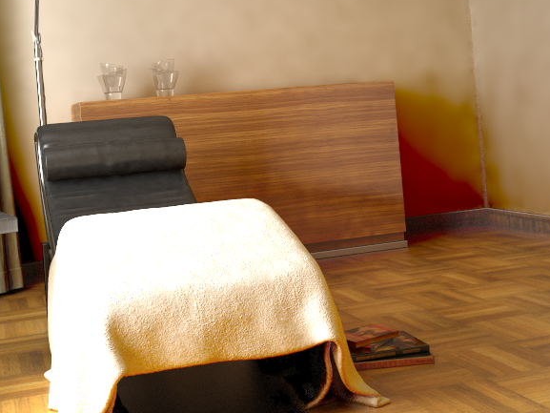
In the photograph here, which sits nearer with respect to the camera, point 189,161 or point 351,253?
point 189,161

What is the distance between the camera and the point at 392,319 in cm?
310

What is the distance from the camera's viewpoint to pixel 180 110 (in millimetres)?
4131

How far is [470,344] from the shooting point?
8.91 feet

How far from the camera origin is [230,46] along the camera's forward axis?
15.2 ft

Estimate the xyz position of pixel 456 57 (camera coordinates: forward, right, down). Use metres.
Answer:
(5.13, 1.10, -0.91)

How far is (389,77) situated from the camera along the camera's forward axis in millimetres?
4986

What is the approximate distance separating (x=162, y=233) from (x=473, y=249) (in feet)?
8.18

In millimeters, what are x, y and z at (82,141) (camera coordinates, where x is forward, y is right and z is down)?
(3392, -785, -262)

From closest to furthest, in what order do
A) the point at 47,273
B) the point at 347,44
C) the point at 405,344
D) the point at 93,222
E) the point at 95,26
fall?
the point at 93,222
the point at 405,344
the point at 47,273
the point at 95,26
the point at 347,44

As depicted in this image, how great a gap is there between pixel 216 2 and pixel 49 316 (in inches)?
96.7

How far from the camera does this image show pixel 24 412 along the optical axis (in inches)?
92.7

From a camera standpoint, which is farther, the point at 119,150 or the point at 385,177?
the point at 385,177

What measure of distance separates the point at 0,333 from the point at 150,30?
1911 millimetres

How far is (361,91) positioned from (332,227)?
734mm

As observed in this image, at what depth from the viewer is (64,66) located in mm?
4347

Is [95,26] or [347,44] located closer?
[95,26]

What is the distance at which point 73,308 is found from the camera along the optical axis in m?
2.20

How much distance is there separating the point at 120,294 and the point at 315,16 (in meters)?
3.13

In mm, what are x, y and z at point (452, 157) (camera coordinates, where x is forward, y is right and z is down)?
(5163, 1071, -299)

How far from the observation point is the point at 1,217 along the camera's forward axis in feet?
8.13

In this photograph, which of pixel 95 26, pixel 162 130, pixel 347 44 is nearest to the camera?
pixel 162 130

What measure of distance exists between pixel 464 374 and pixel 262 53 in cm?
270
